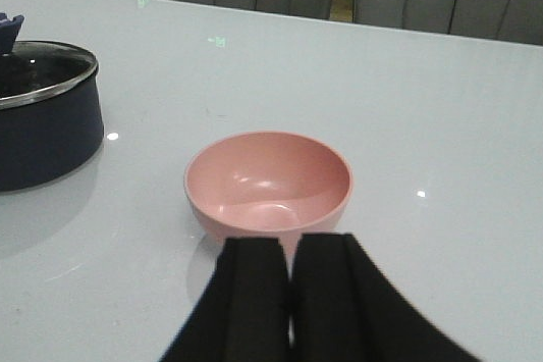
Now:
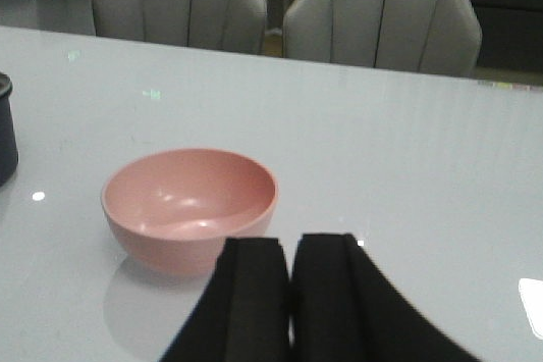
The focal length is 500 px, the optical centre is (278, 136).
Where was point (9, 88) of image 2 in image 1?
[96, 67]
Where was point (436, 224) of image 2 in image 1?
[513, 216]
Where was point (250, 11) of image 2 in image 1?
out of view
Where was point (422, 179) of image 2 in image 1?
[500, 165]
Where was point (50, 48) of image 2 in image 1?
[127, 11]
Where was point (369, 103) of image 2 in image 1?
[445, 76]
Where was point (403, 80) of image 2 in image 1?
[483, 48]
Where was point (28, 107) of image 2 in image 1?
[109, 75]
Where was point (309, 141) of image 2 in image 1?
[380, 118]
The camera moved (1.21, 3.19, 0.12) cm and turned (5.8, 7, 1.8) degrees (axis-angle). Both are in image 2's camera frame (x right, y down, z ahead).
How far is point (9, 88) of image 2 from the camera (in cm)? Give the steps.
In image 1: (96, 67)
Lens distortion: small
Without the rotation = (96, 67) rotated by (-5.8, -7, -1.8) degrees = (24, 123)
Parallax in y = 123 - 88 = 35 px
Pixels from centre = 123 - 136 = -13 px
Depth = (focal length × move down - pixels from centre × move ahead) / parallax = (500 × 3.19 - (-13) × 0.12) / 35 = (1595 - (-1.56)) / 35 = 1596.56 / 35 = 45.6 cm
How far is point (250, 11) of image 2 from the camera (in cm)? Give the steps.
In image 1: out of view, so can't triangulate
Depth ≈ 128.8 cm
